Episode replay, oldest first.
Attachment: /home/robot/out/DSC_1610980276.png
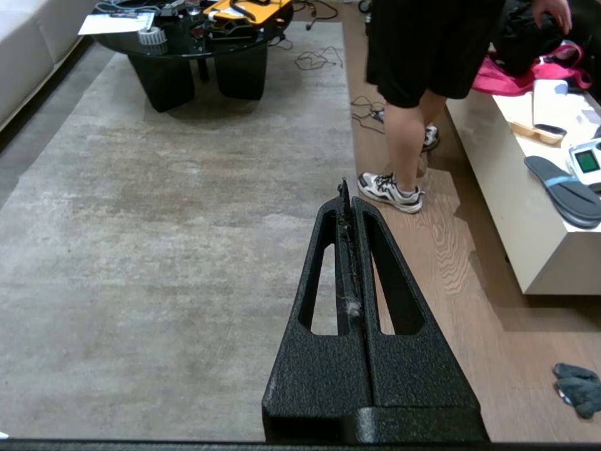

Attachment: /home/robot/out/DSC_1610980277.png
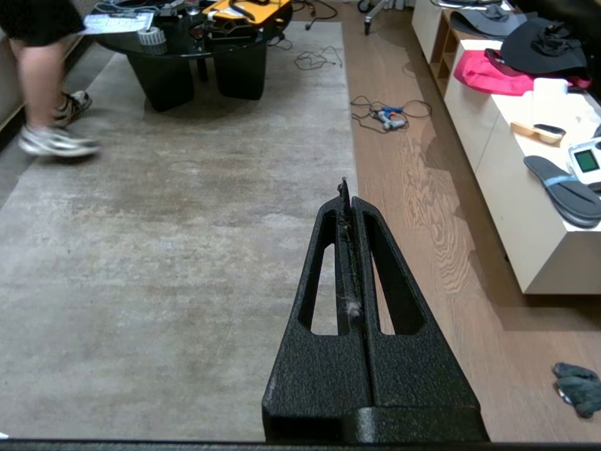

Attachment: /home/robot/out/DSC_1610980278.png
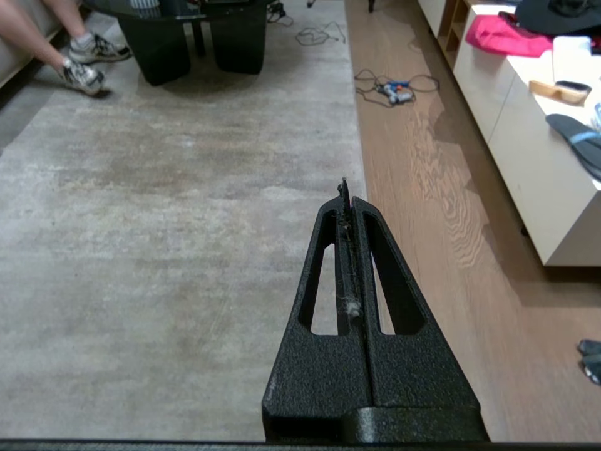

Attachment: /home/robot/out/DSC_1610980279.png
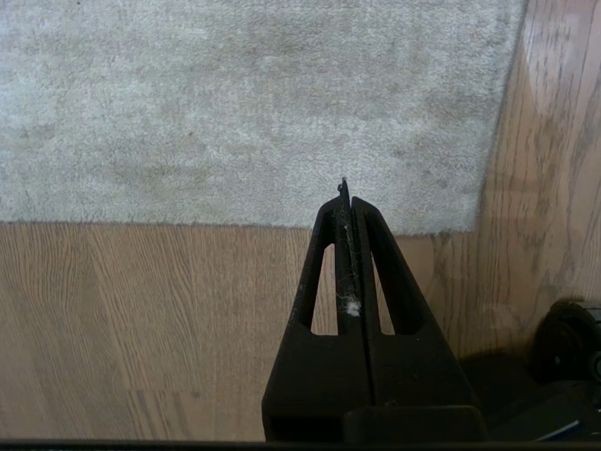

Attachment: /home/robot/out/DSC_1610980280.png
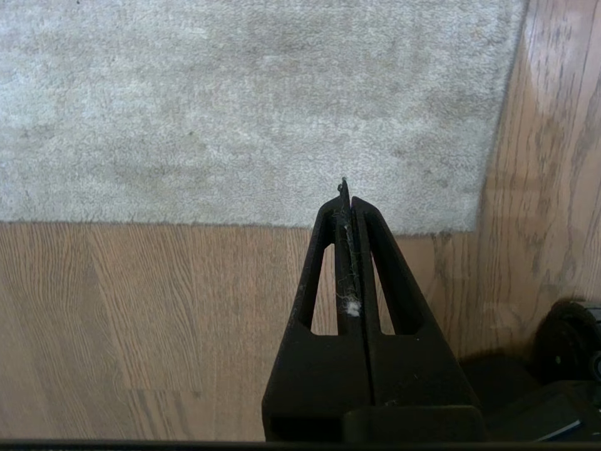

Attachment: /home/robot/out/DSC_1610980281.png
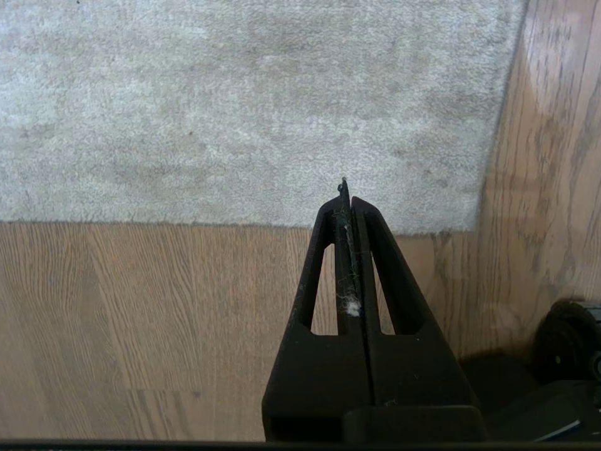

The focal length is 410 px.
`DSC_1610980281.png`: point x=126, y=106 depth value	1.5 feet
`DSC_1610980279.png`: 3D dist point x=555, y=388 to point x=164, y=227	1.5 feet
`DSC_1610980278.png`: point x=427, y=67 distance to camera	7.0 feet
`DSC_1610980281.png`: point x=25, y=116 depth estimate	1.5 feet
